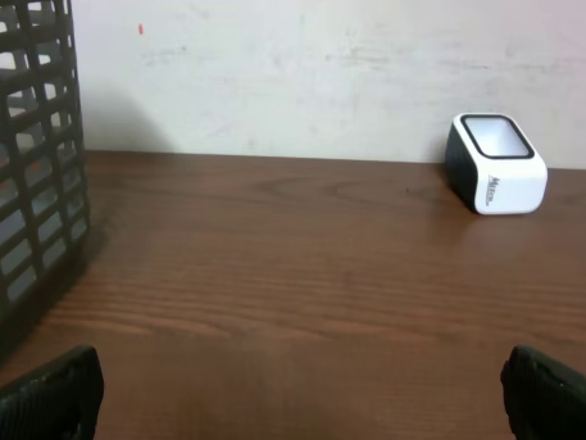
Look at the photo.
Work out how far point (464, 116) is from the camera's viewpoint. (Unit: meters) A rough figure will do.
Looks like 0.52 m.
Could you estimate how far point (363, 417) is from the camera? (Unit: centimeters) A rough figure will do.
Roughly 26 cm from the viewpoint.
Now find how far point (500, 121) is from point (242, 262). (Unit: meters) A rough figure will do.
That's roughly 0.37 m.
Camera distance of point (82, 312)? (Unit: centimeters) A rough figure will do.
Close to 33 cm.
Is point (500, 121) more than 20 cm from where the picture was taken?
yes
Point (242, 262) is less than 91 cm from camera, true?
yes
